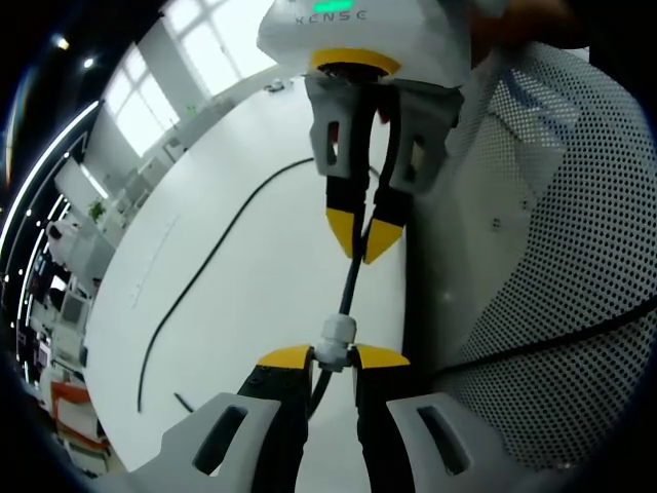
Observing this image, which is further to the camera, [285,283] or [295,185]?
[295,185]

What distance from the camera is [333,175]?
12.8 centimetres

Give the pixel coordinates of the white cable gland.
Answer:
(335, 338)

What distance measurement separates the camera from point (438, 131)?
87mm

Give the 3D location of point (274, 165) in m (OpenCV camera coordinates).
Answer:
(-0.125, -0.182, 0.439)

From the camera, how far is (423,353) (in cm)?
17.1

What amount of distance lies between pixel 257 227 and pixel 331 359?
0.276 metres

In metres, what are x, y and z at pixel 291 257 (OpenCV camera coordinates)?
(-0.053, 0.011, 0.279)

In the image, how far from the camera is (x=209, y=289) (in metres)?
0.293

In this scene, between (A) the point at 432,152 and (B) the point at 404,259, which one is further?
(B) the point at 404,259

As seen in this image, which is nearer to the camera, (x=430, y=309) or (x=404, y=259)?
(x=430, y=309)

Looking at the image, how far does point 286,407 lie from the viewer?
0.060 metres

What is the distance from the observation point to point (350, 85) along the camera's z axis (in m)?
0.090

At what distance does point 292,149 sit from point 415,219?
341mm

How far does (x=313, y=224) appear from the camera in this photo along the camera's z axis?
298 millimetres

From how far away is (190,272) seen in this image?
0.331 m

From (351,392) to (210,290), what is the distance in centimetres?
24.7

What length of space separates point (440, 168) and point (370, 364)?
0.337 feet
